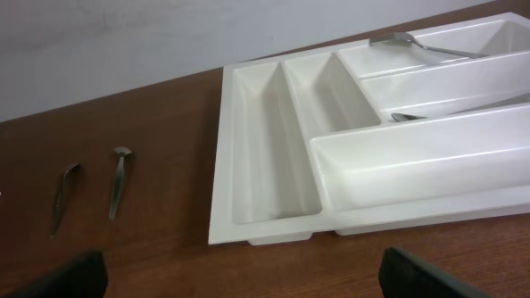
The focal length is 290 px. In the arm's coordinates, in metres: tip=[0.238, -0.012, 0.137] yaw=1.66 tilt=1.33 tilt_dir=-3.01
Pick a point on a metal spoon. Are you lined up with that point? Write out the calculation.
Metal spoon: at (122, 151)
Going straight down, the gripper lands: below the picture
Offset right in the picture ≈ -0.202 m
Offset up in the picture ≈ 0.270 m
Picture right, in the arm's axes = (cos(yaw), sin(yaw)) = (cos(1.66), sin(1.66)) = (-0.089, 0.996)
Picture up, in the arm's axes = (-sin(yaw), cos(yaw)) = (-0.996, -0.089)
Move = offset right × picture right + offset up × picture up = -0.202 × (-0.089, 0.996) + 0.270 × (-0.996, -0.089) = (-0.251, -0.225) m
Goal = tip + move = (0.238, -0.012) + (-0.251, -0.225) = (-0.013, -0.237) m
Length of the move = √((-0.251)² + (-0.225)²) = 0.337 m
Lined up (within 0.02 m)? 0.337 ≥ 0.02, so no
